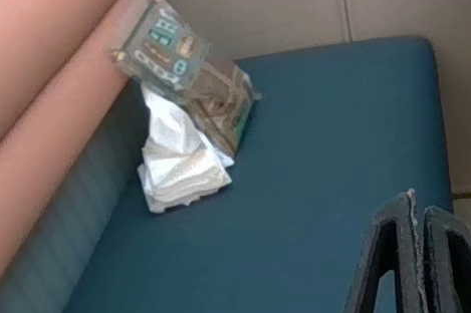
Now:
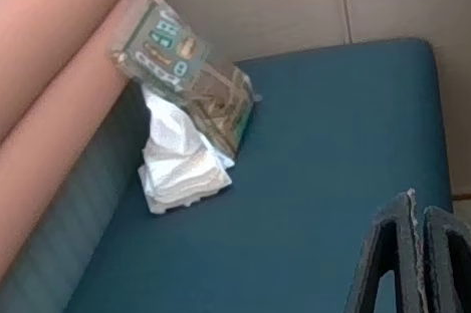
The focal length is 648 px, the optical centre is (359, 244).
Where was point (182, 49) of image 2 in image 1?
[181, 48]
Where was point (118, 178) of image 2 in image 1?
[117, 176]
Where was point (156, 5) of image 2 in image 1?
[155, 3]
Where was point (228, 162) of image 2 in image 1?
[228, 160]
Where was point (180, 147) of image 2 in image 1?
[179, 146]
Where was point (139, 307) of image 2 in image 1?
[138, 306]
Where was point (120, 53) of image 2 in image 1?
[119, 52]
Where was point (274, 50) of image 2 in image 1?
[274, 48]
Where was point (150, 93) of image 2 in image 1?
[149, 92]
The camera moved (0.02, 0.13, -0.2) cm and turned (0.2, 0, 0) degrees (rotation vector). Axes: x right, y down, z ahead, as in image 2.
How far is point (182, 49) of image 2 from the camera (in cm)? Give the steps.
Same point in image 1: (181, 48)
Lens distortion: small
Corrected for the turn = (181, 48) rotated by (-0.2, 0, 0) degrees = (181, 50)
Shift in x = 181 − 182 = -1 px, too small to triangulate
Depth ≈ 110.0 cm
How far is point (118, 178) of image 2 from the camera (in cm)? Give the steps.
Same point in image 1: (117, 176)
Lens distortion: small
Corrected for the turn = (117, 176) rotated by (-0.2, 0, 0) degrees = (117, 178)
Shift in x = 117 − 118 = -1 px, too small to triangulate
Depth ≈ 107.4 cm
